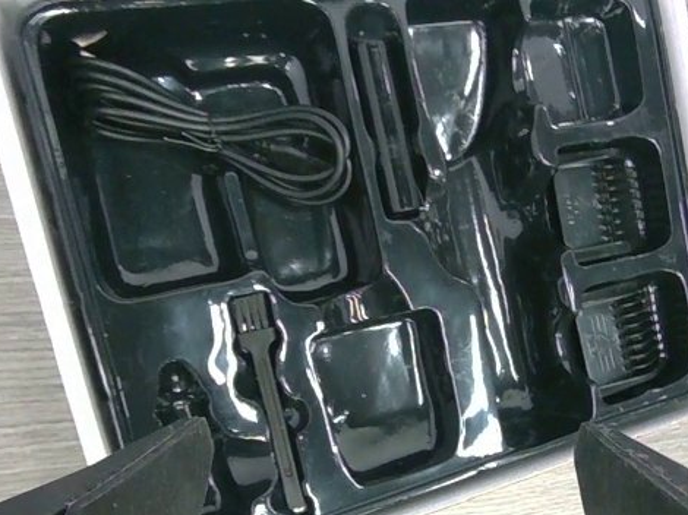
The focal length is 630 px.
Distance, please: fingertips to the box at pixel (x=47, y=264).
0.122m

